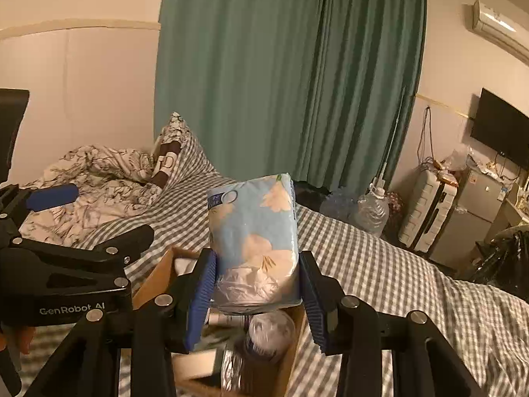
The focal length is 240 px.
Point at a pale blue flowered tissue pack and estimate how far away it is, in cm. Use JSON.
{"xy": [253, 228], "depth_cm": 12.0}
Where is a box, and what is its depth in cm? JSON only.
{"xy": [271, 385], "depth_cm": 25.4}
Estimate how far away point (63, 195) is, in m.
0.167
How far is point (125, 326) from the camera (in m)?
0.064
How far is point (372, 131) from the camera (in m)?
1.933
